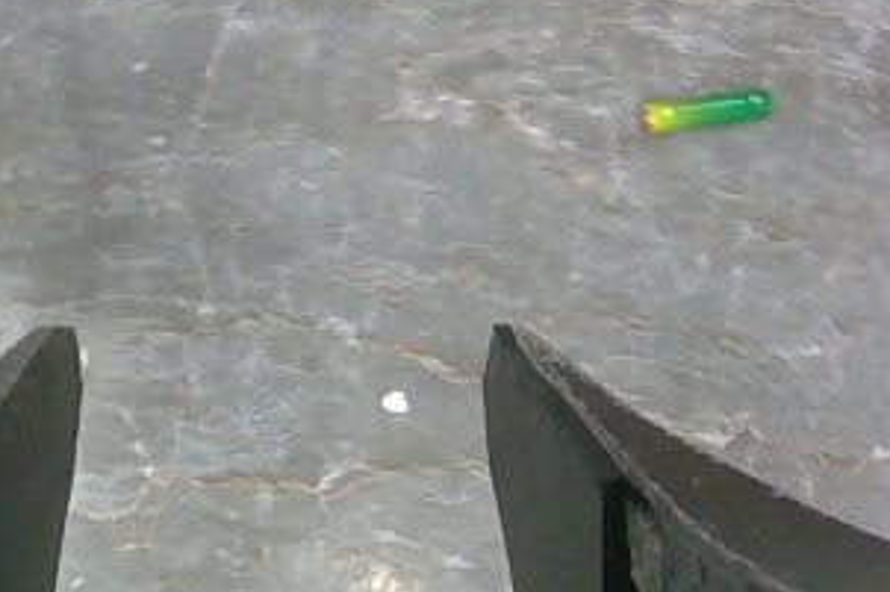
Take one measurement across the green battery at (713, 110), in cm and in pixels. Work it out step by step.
Actual size ≈ 4.6 cm
Endpoints: (642, 118), (774, 105)
Size in pixels = √((774 - 642)² + (118 - 105)²) = 133 px
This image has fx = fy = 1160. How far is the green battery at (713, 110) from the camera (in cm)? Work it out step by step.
Distance from the camera = focal length × actual size / size in pixels = 1160 × 4.6 / 133 = 40.1 cm
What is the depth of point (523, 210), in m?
0.377
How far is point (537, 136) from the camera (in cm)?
38.3
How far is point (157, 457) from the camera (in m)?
0.352
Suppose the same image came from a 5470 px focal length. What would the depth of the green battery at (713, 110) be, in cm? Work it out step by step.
Distance from the camera = focal length × actual size / size in pixels = 5470 × 4.6 / 133 = 189.2 cm
